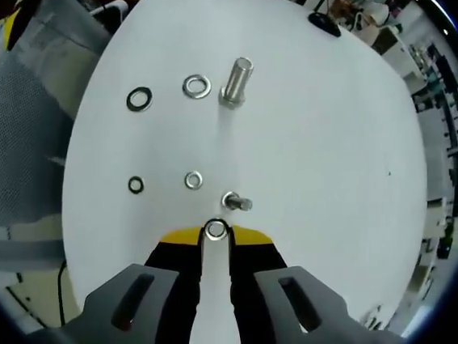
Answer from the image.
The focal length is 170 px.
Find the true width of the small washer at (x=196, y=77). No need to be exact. 3 cm
